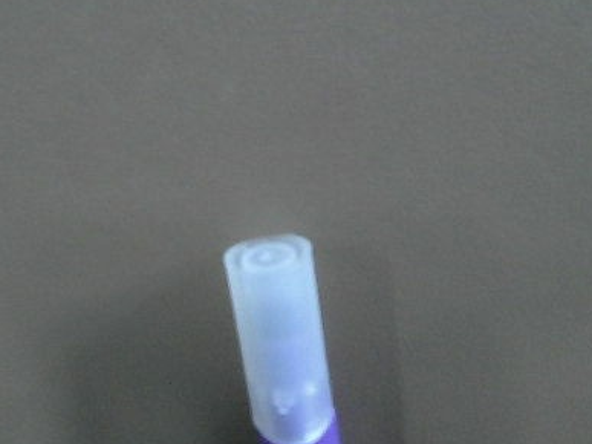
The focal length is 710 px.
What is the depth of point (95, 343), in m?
0.140
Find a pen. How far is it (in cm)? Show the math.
Pixel: (268, 270)
Edges: (248, 393), (328, 380)
Size in pixels = √((328 − 248)² + (393 − 380)²) = 81 px
Actual size ≈ 1.5 cm
Depth = focal length × actual size / size in pixels = 710 × 1.5 / 81 = 13.1 cm
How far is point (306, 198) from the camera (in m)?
0.128
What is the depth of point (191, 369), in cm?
14.0
